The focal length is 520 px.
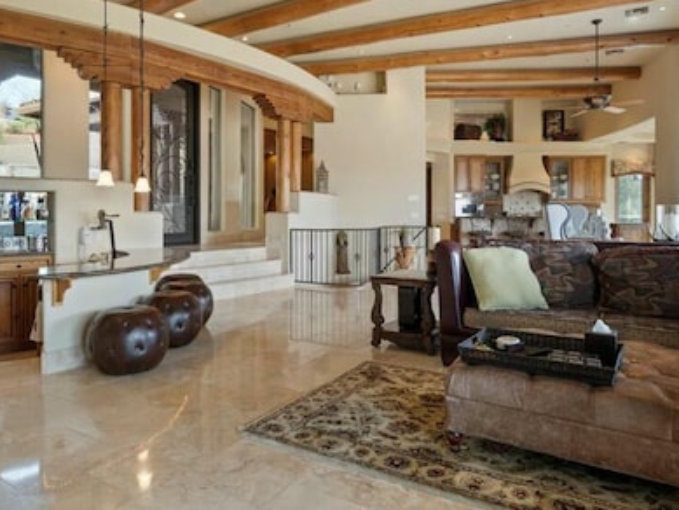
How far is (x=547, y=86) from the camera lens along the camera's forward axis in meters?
11.6

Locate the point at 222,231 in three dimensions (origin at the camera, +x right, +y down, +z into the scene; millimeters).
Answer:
(-2220, -465, 9760)

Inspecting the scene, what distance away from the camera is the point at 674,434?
224 centimetres

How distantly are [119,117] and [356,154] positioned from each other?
194 inches

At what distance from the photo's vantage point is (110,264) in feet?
14.2

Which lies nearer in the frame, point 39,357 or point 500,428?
point 500,428

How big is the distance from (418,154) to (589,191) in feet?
16.2

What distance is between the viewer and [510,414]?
257 cm

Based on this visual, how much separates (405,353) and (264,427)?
1.86 m

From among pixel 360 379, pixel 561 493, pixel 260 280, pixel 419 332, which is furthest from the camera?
pixel 260 280

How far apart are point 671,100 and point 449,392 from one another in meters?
8.29

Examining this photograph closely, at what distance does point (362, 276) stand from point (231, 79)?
4.43 meters

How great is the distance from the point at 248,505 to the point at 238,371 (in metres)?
1.85

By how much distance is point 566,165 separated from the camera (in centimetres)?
1245

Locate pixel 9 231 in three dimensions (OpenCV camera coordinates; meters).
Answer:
(-3.47, -0.25, 5.32)

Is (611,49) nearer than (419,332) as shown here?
No

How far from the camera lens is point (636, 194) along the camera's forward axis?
12.6m

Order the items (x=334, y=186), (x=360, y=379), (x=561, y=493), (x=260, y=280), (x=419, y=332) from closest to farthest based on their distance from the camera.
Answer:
(x=561, y=493)
(x=360, y=379)
(x=419, y=332)
(x=260, y=280)
(x=334, y=186)

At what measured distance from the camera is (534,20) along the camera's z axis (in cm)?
747

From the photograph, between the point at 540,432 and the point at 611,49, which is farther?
the point at 611,49

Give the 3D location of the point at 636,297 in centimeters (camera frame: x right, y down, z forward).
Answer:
(217, 30, 398)

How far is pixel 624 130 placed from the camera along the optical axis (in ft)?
34.8

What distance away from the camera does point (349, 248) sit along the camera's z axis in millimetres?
9937
